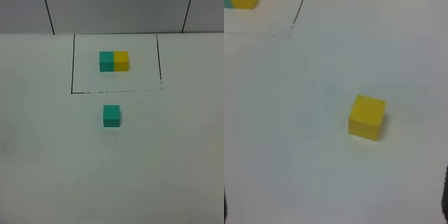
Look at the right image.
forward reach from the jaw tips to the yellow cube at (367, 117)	24 centimeters
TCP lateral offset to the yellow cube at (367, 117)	6 centimeters to the right
